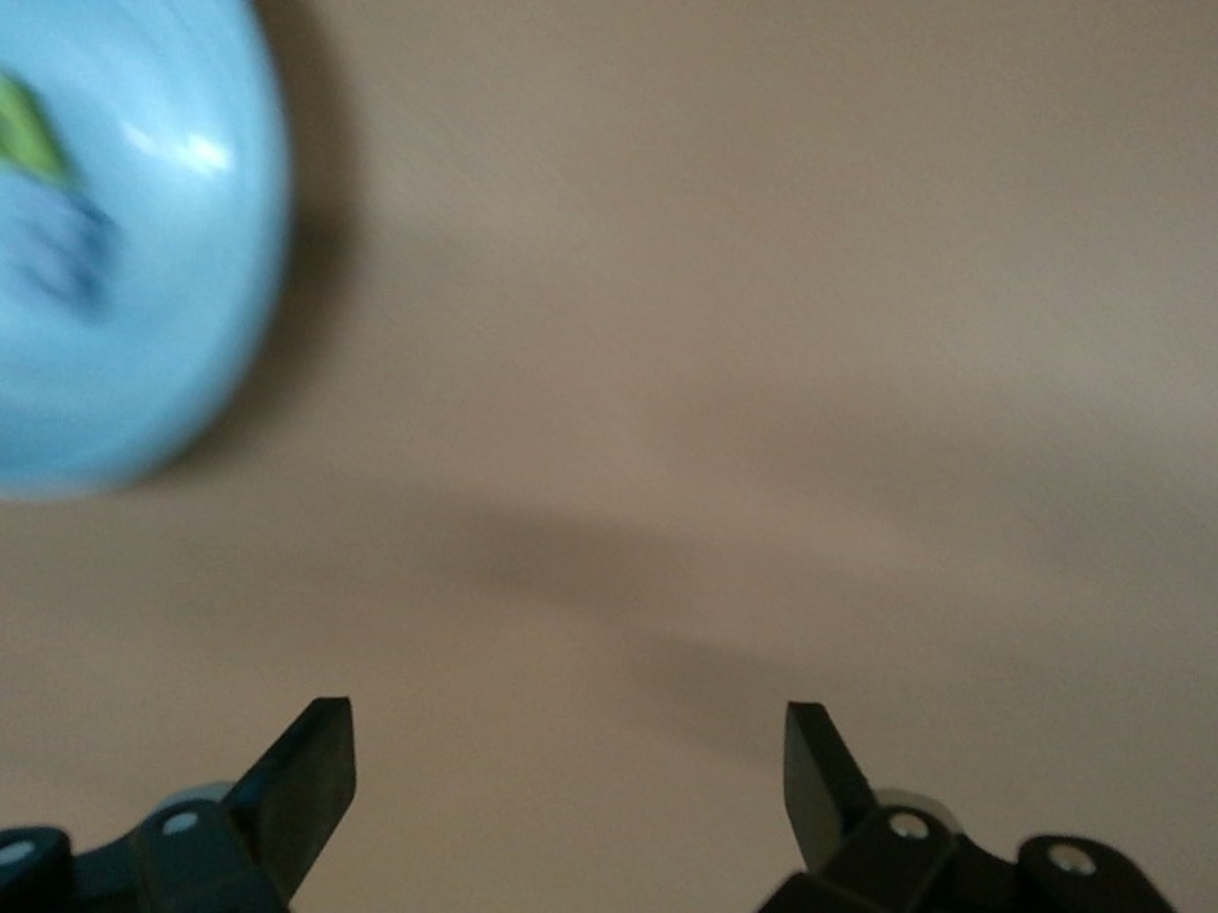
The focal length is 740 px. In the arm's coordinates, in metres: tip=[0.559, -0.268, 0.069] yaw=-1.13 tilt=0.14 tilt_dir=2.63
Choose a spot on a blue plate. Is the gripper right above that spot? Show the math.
Blue plate: at (141, 113)
Going straight down, the gripper lands at: (608, 623)
Error right in the picture ≈ -0.133 m
Error up in the picture ≈ 0.157 m
Picture right, in the arm's axes = (cos(yaw), sin(yaw)) = (cos(-1.13), sin(-1.13)) = (0.427, -0.904)
Picture up, in the arm's axes = (-sin(yaw), cos(yaw)) = (0.904, 0.427)
Move = error right · picture right + error up · picture up = -0.133 · (0.427, -0.904) + 0.157 · (0.904, 0.427) = (0.085, 0.187) m
New position = tip + move = (0.559, -0.268) + (0.085, 0.187) = (0.644, -0.081) m
Distance to move = √(0.085² + 0.187²) = 0.205 m
Lined up (within 0.02 m)? 0.205 ≥ 0.02, so no
